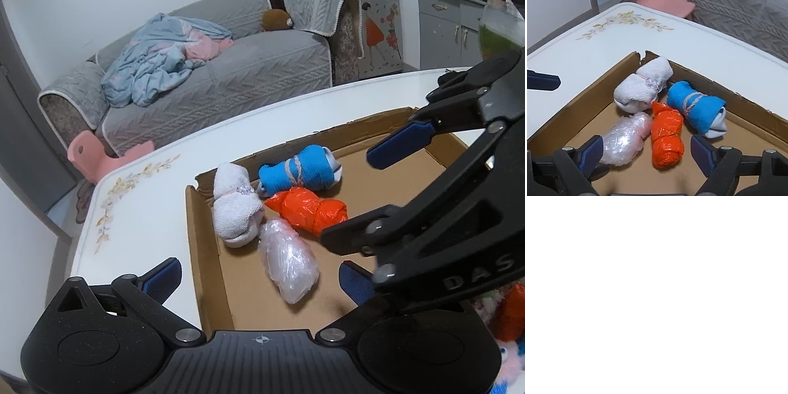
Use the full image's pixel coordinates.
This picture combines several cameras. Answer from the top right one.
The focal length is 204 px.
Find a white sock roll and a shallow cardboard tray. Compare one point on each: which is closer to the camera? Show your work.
White sock roll: pixel (643, 86), depth ≈ 26.2 cm
Shallow cardboard tray: pixel (771, 119), depth ≈ 23.0 cm
Comparison: 23.0 < 26.2
Closer: shallow cardboard tray
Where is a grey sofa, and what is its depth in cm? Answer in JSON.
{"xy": [771, 15], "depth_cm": 82.9}
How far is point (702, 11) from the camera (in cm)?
107.9
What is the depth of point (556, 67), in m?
0.39
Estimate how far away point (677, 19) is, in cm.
47.8
